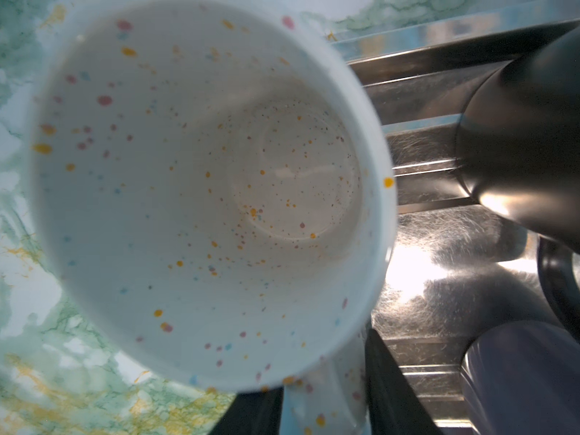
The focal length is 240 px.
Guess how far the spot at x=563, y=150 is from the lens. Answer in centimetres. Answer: about 5.7 centimeters
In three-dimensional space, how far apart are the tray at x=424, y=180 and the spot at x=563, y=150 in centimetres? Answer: about 7.3 centimeters
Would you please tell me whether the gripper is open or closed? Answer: Closed on the speckled cup
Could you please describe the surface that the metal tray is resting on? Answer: It is a marble-patterned surface in green and white with some yellow patches.
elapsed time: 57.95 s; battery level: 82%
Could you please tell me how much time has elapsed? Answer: The elapsed time is 57.95 s.
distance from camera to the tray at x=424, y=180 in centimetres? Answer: about 13.0 centimeters
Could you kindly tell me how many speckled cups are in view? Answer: There is one speckled cup in view.
